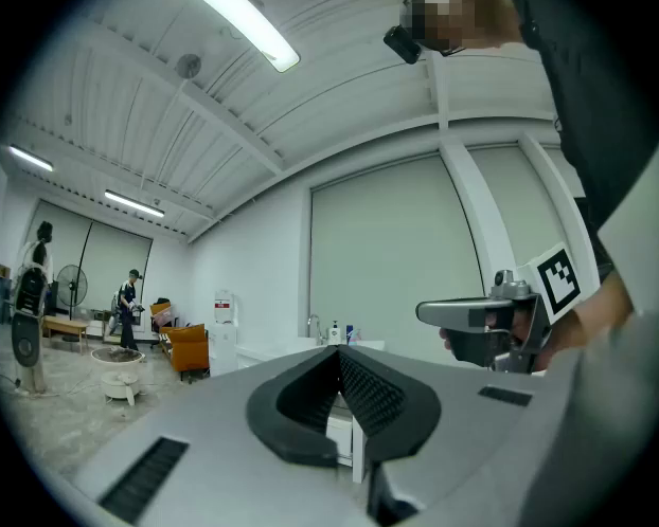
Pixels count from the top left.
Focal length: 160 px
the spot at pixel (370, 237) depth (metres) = 1.4
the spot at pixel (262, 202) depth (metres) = 2.1
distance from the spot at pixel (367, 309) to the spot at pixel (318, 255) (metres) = 0.7
